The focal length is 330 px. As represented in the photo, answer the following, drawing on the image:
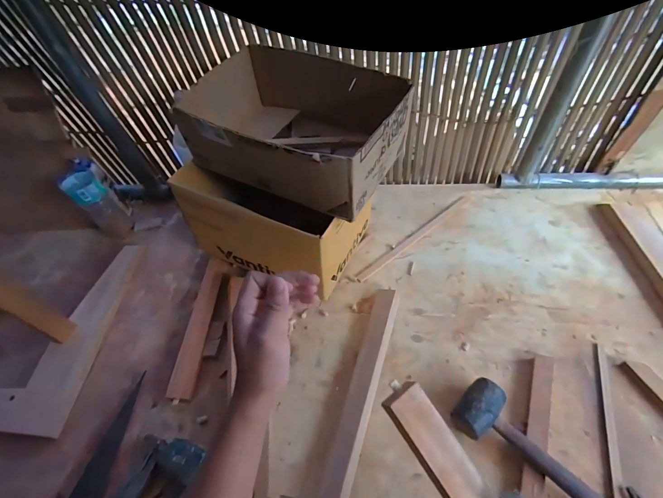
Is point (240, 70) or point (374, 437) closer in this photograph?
point (374, 437)

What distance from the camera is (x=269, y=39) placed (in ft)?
2.494

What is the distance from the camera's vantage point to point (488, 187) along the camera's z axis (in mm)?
953

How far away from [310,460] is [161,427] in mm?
293

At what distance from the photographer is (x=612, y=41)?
67.8 cm

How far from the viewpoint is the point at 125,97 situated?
33.58 inches

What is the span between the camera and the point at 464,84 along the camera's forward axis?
0.795 m

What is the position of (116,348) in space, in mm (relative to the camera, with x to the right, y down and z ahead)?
(-476, 219, 724)

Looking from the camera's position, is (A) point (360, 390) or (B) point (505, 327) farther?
(B) point (505, 327)

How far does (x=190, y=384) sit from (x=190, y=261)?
33.7 cm

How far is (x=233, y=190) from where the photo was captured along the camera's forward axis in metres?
0.821

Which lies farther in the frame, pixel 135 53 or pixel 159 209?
pixel 159 209

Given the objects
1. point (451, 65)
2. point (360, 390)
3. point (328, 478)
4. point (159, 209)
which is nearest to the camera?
point (328, 478)

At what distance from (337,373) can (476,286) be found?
0.374 m

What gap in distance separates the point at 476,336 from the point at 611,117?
62.7 centimetres

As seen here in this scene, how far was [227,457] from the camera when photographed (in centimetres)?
31.1

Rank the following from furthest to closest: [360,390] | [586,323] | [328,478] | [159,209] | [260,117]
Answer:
[159,209] > [260,117] > [586,323] > [360,390] > [328,478]

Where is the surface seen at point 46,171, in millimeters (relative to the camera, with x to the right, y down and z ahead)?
(-838, -227, 962)

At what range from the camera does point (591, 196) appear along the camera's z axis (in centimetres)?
86.9

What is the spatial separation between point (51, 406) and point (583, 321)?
109.0 centimetres

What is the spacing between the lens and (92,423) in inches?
25.00

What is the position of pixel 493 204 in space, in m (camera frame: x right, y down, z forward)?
(0.436, -0.119, 0.885)

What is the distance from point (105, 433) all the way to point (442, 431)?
2.027 ft
